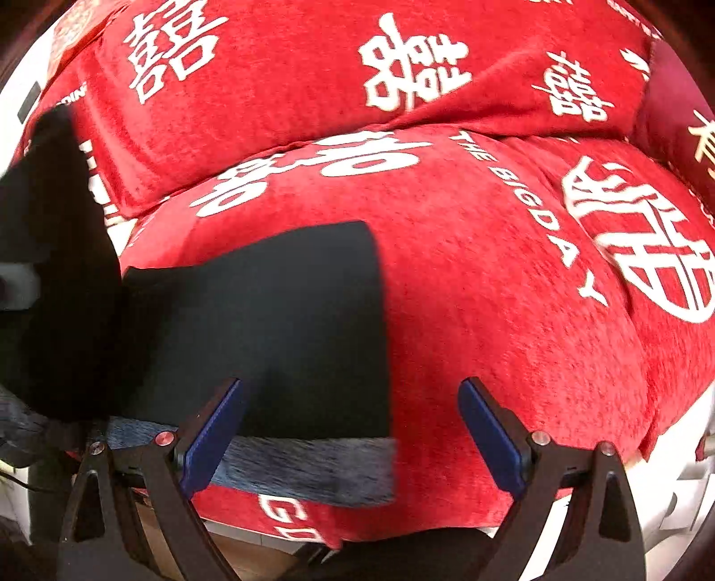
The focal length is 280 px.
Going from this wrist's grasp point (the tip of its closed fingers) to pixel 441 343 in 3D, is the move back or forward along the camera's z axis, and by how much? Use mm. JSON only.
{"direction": "forward", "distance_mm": 42}

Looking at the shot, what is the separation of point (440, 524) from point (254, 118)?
1.808ft

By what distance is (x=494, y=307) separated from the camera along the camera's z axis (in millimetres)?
175

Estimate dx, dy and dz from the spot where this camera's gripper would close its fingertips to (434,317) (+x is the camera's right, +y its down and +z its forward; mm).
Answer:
(55, -28, 51)

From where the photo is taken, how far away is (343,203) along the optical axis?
0.883 feet

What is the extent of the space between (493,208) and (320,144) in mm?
306

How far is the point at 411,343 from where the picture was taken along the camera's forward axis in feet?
0.574

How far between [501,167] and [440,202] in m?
0.137

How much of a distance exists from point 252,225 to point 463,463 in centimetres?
29.4

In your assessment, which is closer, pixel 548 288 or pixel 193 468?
pixel 193 468

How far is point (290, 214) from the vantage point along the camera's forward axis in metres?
0.278

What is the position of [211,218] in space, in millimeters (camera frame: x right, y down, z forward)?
(-190, -118, 328)

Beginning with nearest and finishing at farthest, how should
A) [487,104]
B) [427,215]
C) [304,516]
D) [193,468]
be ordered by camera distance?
[193,468], [304,516], [427,215], [487,104]

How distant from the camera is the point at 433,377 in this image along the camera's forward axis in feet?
0.532

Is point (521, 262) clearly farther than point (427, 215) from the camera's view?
No

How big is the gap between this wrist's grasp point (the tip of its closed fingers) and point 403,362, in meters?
0.052

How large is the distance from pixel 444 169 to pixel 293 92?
0.269 m

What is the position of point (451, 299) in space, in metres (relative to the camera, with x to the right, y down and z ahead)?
(0.070, -0.004, 0.184)

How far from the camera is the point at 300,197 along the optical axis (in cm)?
29.6

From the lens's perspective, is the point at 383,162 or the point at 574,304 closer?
the point at 574,304

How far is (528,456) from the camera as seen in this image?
0.060m

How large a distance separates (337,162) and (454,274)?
0.799 feet

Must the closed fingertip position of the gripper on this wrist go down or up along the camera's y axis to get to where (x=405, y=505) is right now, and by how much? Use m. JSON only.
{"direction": "down", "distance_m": 0.091}

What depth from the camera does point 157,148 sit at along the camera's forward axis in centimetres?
36.7

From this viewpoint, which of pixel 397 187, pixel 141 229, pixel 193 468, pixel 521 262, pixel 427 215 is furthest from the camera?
pixel 141 229

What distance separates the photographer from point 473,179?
26.5 cm

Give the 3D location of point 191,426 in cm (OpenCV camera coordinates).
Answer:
(-5.4, 4.1, 7.5)
